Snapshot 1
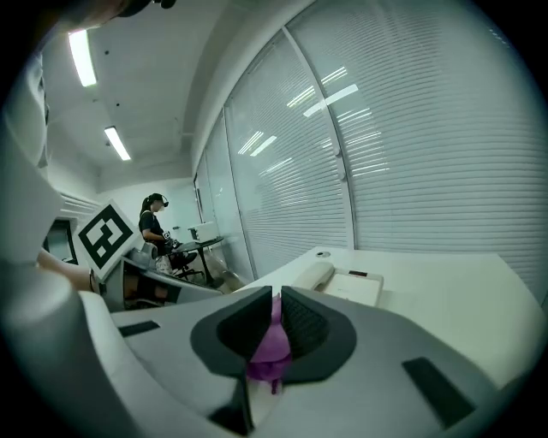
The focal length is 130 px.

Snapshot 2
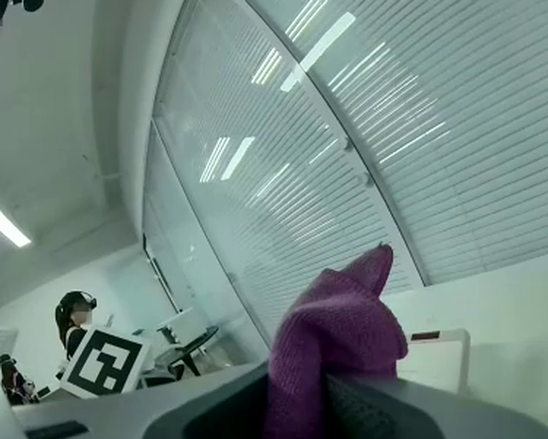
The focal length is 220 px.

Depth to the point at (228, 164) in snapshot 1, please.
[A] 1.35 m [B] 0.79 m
[A]
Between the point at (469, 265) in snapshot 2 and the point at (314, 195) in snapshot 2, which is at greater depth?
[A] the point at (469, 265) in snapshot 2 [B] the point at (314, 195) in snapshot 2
[B]
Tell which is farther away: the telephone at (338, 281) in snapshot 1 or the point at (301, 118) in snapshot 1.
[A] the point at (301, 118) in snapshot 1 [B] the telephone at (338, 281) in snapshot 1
[A]
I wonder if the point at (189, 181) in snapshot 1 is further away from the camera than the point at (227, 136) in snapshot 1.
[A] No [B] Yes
[B]
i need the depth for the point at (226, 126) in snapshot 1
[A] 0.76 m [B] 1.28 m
[B]
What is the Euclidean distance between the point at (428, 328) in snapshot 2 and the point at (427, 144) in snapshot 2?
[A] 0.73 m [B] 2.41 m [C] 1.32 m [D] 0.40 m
[D]
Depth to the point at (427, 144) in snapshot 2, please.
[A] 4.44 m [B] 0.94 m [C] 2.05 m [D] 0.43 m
[D]
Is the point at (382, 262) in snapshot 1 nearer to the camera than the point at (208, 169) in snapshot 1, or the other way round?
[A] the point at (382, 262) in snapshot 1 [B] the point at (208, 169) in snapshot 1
[A]
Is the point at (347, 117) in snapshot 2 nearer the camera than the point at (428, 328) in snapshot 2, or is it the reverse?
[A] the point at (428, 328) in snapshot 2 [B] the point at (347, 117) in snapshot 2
[A]
